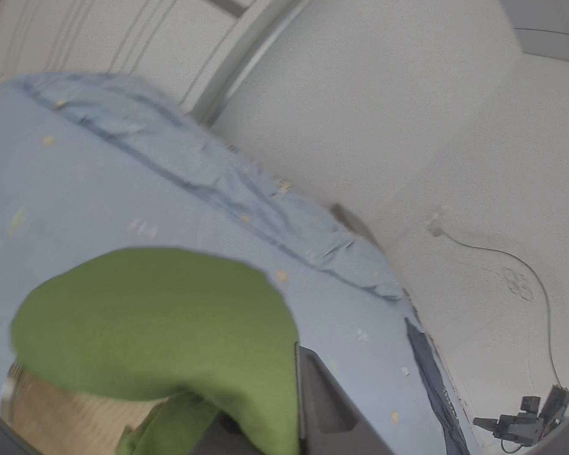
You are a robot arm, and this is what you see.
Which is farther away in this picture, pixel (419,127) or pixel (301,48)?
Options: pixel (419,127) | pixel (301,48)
pixel (419,127)
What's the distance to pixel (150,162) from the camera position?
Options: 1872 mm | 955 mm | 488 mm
488 mm
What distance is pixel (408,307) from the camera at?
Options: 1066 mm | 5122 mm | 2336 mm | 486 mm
1066 mm
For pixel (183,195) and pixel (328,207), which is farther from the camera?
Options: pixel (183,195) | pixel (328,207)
pixel (328,207)
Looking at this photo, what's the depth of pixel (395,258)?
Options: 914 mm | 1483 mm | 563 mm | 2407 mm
1483 mm
